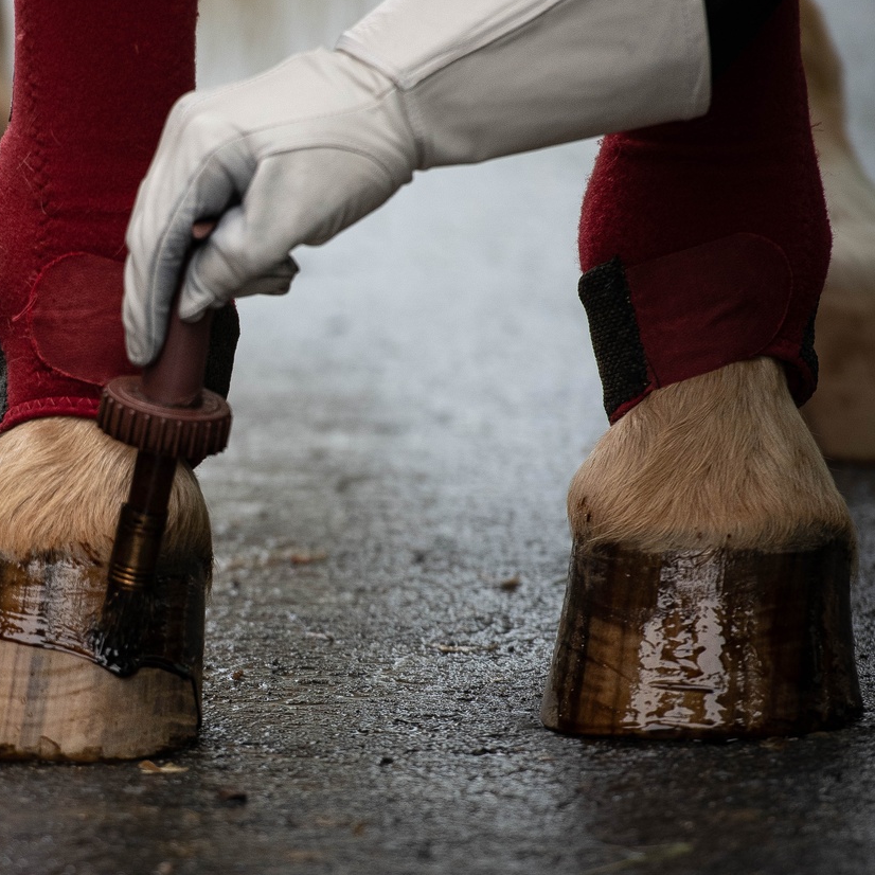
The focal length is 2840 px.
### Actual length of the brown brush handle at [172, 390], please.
0.098 m.

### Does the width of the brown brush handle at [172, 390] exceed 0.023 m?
Yes.

